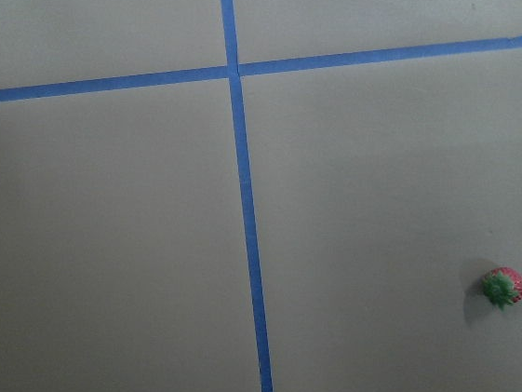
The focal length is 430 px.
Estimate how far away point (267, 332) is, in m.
0.38
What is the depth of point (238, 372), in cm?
37.7
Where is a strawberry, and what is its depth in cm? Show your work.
Pixel: (501, 283)
Opposite edges: (501, 267), (501, 309)
Size in pixels = 309 - 267 = 42 px
Physical size ≈ 3.4 cm
Depth = focal length · physical size / size in pixels = 430 · 3.4 / 42 = 34.8 cm
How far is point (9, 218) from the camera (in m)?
0.37
